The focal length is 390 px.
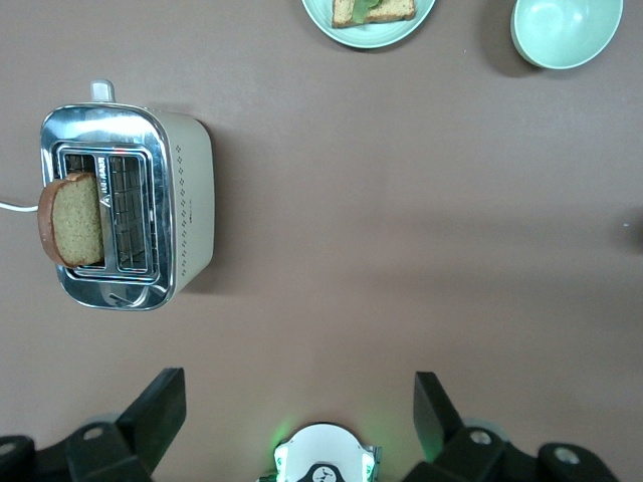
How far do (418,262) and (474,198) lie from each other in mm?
136

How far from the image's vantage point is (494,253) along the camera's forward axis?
25.13 inches

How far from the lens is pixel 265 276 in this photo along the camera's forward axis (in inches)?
26.08

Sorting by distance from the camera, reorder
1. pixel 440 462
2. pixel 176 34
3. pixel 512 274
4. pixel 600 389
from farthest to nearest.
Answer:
pixel 600 389
pixel 512 274
pixel 176 34
pixel 440 462

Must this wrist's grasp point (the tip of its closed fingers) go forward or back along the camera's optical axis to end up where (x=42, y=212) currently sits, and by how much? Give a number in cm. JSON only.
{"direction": "forward", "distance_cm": 25.2}

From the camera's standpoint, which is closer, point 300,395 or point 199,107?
point 199,107

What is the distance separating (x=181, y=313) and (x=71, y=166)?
31.9 cm

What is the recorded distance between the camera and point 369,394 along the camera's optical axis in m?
0.71

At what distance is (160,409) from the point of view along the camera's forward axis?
0.425 feet

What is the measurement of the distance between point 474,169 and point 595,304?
318mm

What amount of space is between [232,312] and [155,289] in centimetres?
21.2

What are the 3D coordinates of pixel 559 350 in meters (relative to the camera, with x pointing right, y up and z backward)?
(0.411, -0.185, -0.677)

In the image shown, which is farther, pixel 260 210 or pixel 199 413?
pixel 199 413

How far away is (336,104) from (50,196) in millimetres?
392

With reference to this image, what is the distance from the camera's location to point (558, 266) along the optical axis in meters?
0.64

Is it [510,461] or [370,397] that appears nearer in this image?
[510,461]

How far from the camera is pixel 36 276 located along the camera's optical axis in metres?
0.68

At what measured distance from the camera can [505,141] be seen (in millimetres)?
594

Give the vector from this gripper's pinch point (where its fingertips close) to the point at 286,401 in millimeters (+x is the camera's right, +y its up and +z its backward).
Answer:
(-60, -227, -557)

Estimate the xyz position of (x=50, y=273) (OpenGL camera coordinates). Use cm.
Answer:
(-47.8, -4.9, -67.3)

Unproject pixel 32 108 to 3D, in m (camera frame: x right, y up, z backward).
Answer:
(-0.459, 0.214, -0.606)

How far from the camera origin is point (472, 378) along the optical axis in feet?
2.29

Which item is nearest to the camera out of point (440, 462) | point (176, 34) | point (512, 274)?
point (440, 462)

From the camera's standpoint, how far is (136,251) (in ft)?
1.59

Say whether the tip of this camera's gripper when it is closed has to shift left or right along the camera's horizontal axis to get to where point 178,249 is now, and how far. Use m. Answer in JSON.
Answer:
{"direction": "left", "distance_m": 0.172}

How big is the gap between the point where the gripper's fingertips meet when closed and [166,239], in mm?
360

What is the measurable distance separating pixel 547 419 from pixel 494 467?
766mm
